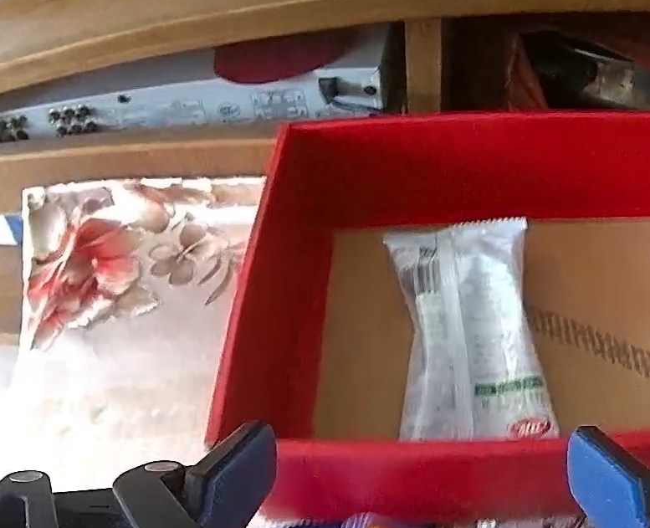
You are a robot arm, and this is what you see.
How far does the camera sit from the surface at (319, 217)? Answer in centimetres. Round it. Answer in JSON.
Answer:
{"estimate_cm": 34}
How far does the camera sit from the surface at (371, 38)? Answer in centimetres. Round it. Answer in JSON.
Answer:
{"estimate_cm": 38}
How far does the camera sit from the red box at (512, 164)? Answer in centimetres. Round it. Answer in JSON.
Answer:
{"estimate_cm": 32}
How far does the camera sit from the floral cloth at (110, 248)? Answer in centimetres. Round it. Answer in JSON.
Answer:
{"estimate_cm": 38}
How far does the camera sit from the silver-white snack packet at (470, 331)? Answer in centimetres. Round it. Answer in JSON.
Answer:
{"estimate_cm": 26}
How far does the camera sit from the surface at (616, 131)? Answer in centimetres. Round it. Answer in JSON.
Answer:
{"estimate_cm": 29}
